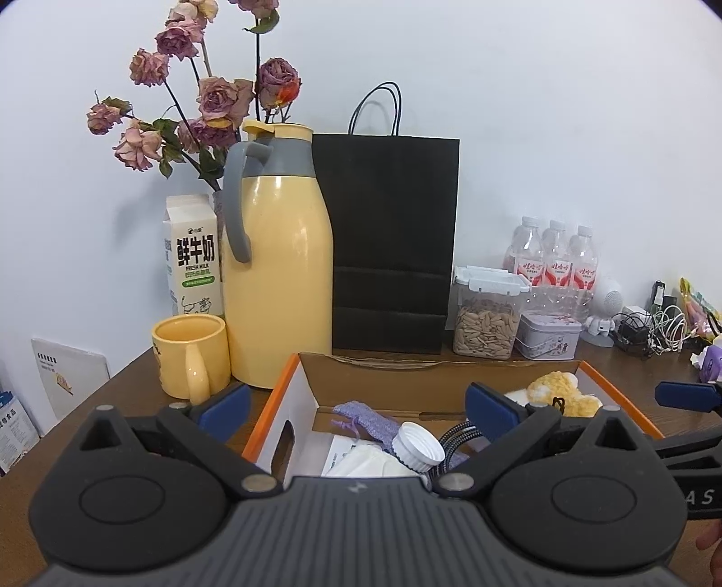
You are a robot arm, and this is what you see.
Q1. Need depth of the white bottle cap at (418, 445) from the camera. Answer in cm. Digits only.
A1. 22.2

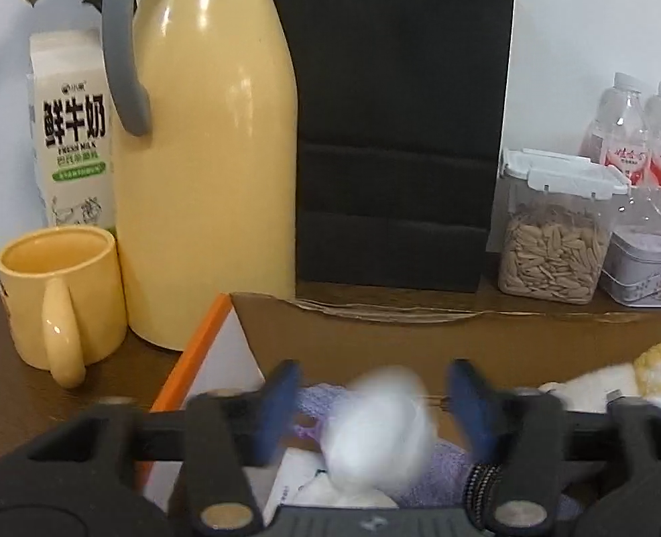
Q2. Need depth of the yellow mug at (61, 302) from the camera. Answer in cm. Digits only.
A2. 27.5

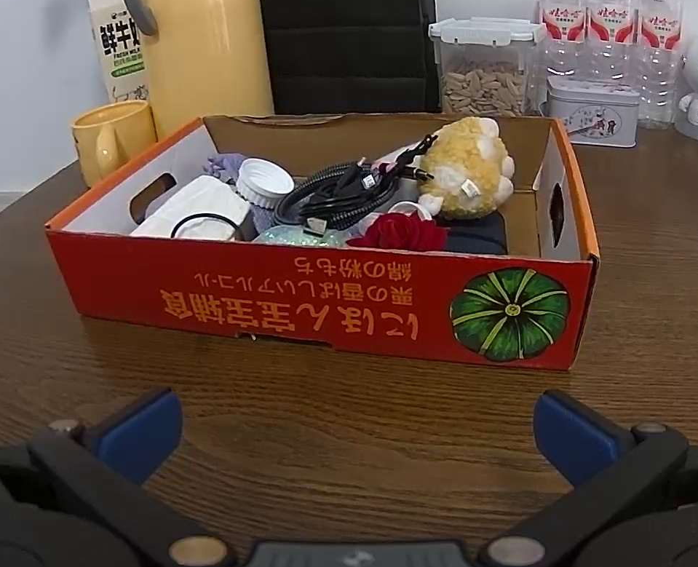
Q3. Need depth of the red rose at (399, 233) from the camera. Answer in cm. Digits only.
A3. 28.3

